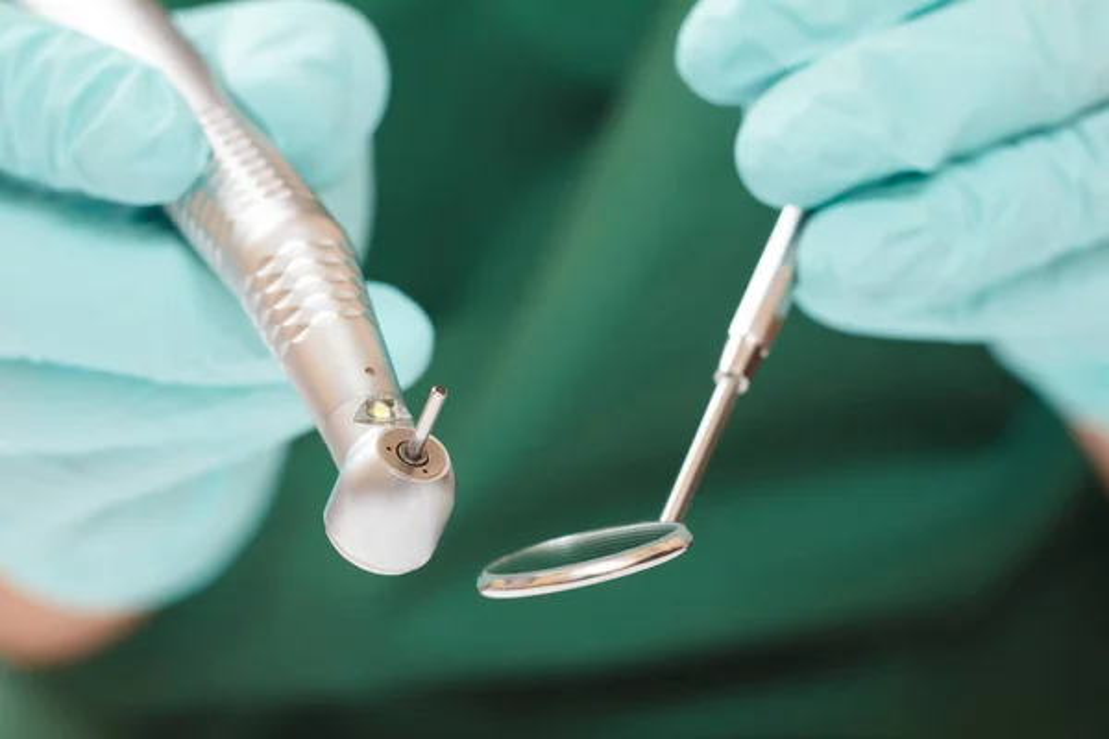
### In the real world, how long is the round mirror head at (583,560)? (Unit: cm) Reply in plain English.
About 2.2 cm, I think.

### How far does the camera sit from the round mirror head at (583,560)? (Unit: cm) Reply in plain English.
Around 17.7 cm.

